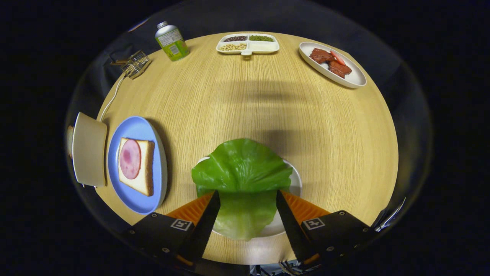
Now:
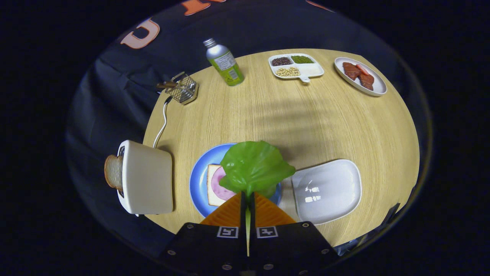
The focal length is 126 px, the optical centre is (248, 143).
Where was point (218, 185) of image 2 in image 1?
[123, 160]
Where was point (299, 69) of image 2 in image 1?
[249, 45]
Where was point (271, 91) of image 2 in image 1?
[204, 65]
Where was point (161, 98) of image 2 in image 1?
[123, 73]
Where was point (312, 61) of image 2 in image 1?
[272, 40]
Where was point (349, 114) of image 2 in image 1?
[292, 97]
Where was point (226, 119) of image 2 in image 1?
[151, 94]
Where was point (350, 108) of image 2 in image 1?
[298, 91]
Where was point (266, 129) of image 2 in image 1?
[176, 105]
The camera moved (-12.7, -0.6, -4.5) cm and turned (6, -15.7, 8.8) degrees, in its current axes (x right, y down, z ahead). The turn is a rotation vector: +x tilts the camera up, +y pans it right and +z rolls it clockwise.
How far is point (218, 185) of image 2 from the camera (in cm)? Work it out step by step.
Match in image 1: (123, 160)
Lens distortion: too large to triangulate
Estimated depth ≈ 24.0 cm
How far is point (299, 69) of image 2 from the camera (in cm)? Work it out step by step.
Match in image 1: (249, 45)
Lens distortion: too large to triangulate
Estimated depth ≈ 29.2 cm
